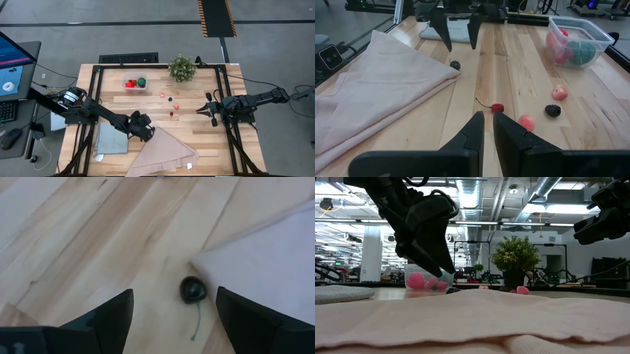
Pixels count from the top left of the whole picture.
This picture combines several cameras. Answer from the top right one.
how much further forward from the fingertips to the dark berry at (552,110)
Roughly 15.6 cm ahead of the tips.
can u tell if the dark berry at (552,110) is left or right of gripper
For the dark berry at (552,110), it's right.
